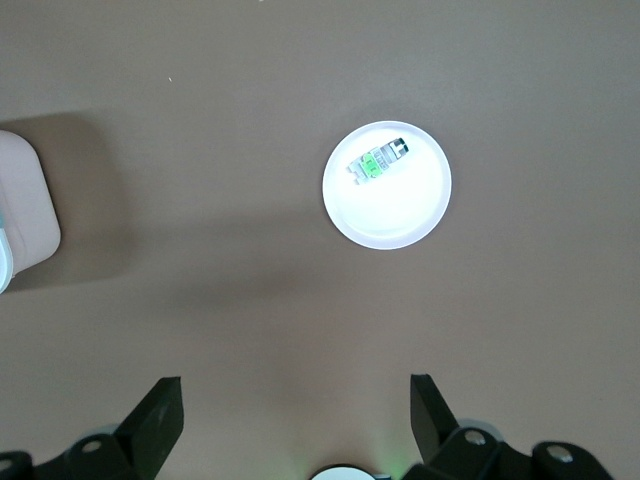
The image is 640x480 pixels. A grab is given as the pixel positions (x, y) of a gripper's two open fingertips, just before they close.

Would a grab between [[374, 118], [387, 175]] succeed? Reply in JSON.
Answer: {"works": true}

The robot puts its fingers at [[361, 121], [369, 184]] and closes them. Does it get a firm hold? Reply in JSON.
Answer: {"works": true}

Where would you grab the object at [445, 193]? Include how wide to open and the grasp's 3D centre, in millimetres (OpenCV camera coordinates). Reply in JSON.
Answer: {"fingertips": [[370, 119], [375, 182]], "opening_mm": 88, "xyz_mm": [73, -129, 555]}

